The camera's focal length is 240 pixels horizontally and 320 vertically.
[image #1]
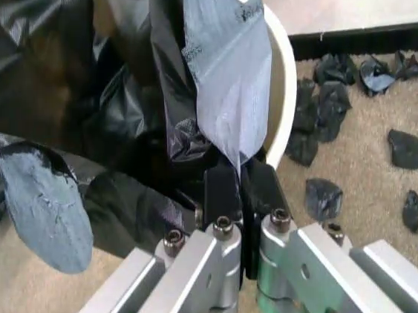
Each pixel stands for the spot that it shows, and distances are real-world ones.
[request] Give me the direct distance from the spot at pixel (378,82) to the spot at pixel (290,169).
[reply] 22.5 centimeters
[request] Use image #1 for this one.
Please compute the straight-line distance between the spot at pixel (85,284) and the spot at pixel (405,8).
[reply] 72.7 centimeters
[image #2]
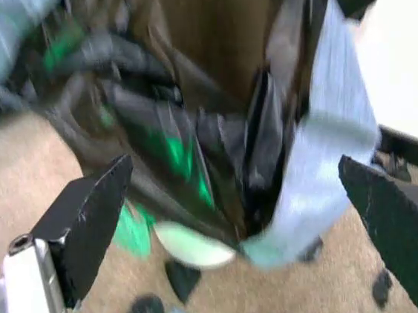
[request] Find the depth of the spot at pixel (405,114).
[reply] 51.1 centimeters
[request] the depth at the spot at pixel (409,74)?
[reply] 46.9 centimeters
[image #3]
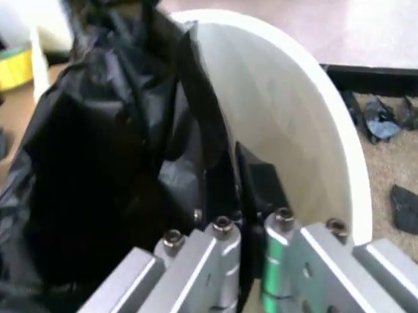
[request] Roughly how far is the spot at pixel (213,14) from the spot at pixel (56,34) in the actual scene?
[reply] 48.7 centimeters
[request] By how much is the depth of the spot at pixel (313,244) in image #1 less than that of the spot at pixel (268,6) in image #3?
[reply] 33.5 centimeters
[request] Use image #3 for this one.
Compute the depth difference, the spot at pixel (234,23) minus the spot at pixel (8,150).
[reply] -25.8 centimeters
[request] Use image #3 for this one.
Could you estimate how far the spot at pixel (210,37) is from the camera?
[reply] 24.0 centimeters
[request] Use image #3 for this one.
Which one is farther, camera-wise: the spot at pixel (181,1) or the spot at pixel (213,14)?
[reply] the spot at pixel (181,1)
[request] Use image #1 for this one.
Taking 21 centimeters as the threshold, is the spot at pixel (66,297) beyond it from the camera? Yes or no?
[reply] yes
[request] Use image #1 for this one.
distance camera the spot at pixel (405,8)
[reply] 45.1 centimeters
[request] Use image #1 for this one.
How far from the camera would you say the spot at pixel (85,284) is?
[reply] 46.8 centimeters
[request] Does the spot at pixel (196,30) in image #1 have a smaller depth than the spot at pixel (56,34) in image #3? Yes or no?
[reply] yes
